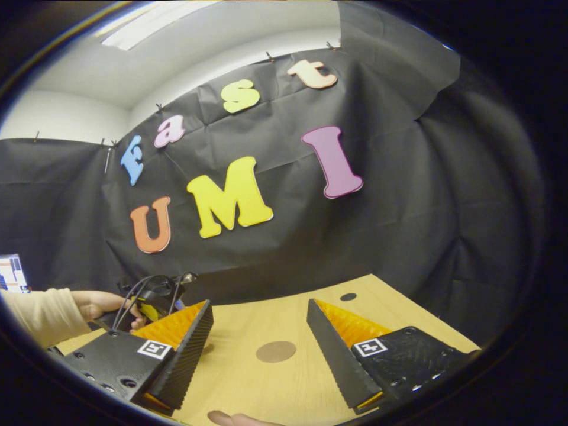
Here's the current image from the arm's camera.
Prompt: Straight-line distance, the spot at pixel column 215, row 280 to the spot at pixel column 181, row 330? Measure in centimetres.
Response: Approximately 77.2cm.

Prompt: How far off is the spot at pixel column 227, row 343 from whoever took this picture? Measure in centimetres.
Response: Approximately 38.7cm.

Prompt: Looking at this photo, what's the depth of the spot at pixel column 280, row 347? Measure in centimetres.
Response: Approximately 34.7cm.

Prompt: Give me the depth of the spot at pixel column 181, row 330. Measure in centimetres.
Response: Approximately 8.2cm.

Prompt: Along the viewing direction, how far away is the spot at pixel column 285, row 151? Measure in centimetres.
Response: Approximately 73.8cm.

Prompt: What's the spatial distance between the spot at pixel column 280, row 347 and the spot at pixel column 285, row 151? Measure in centimetres.
Response: Approximately 75.6cm.

Prompt: Quick one: depth of the spot at pixel column 215, row 280? Measure in centimetres.
Response: Approximately 76.7cm.

